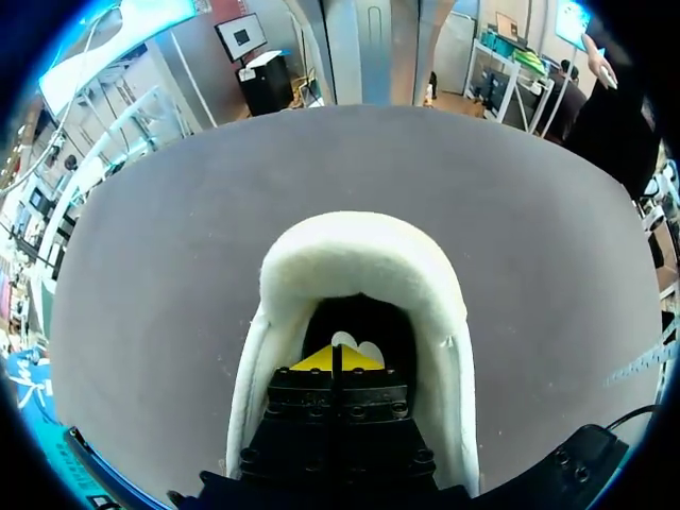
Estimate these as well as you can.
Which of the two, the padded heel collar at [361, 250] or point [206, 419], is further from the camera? point [206, 419]
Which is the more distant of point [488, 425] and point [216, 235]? point [216, 235]
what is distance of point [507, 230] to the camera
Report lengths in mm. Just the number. 166
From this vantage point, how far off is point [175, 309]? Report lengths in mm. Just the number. 167
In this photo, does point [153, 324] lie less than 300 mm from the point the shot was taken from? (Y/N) Y
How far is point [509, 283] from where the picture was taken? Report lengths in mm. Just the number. 146
